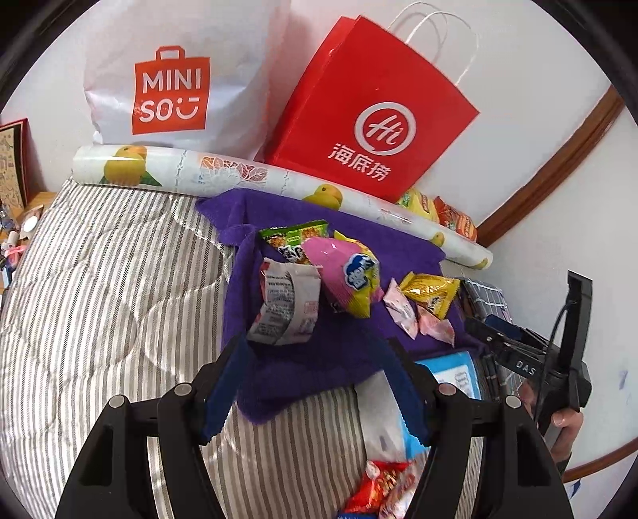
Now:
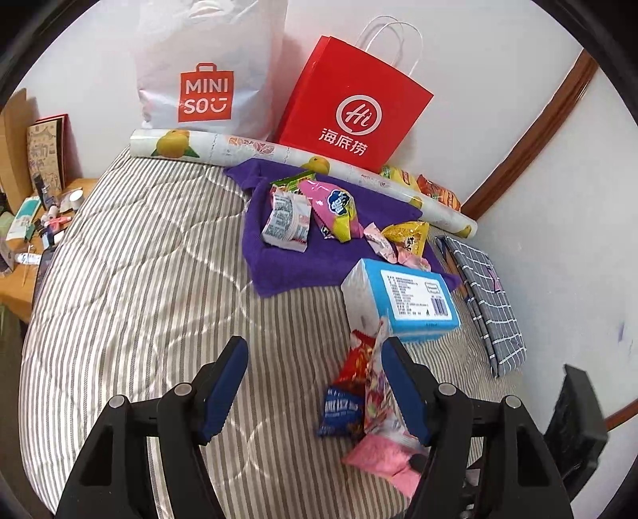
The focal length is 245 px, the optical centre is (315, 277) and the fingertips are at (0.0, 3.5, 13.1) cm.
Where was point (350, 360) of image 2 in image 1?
[364, 487]
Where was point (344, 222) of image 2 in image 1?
[364, 297]
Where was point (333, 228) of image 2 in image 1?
[348, 306]
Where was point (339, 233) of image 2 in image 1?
[356, 311]
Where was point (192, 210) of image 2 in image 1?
[150, 279]
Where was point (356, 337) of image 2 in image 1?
[373, 466]
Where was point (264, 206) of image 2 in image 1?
[252, 278]
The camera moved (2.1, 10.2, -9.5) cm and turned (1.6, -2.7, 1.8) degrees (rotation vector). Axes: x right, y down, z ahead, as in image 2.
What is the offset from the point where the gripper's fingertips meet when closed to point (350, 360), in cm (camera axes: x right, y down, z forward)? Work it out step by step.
Same point in image 1: (364, 487)
Lens distortion: too large to triangulate
Estimated depth ≈ 23.5 cm
Right of the camera ≈ 3.5 cm
Down from the camera ≈ 8.3 cm
Offset = (right, down, depth) - fingertips = (3.5, 8.3, 23.5) - (0.0, 3.5, 13.1) = (3.5, 4.8, 10.4) cm
Between the fingers? no
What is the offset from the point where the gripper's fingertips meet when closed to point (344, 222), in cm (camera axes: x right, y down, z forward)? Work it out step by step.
Same point in image 1: (364, 297)
Lens distortion: small
Corrected for the turn = (364, 297) rotated by (-1.6, 2.7, -1.8) degrees = (377, 302)
Disparity in y = 302 - 222 = 80 px
Pixels from centre = 302 - 277 = 25 px
Depth = (focal length × move down - pixels from centre × move ahead) / disparity = (245 × 10.2 - 25 × (-9.5)) / 80 = (2499 - (-237.5)) / 80 = 2736.5 / 80 = 34.2 cm
Right of the camera ≈ 4.2 cm
Down from the camera ≈ -7.8 cm
Offset = (right, down, depth) - fingertips = (4.2, -7.8, 34.2) - (0.0, 3.5, 13.1) = (4.2, -11.3, 21.1) cm
Between the fingers? no
